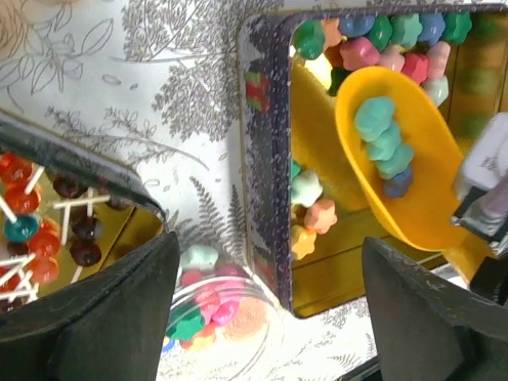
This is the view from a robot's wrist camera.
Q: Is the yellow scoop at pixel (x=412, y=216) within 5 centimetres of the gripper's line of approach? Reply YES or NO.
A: NO
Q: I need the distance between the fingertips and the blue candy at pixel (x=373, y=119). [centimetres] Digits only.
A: 10.6
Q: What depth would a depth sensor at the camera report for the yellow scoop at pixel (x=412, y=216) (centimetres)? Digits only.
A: 26.4
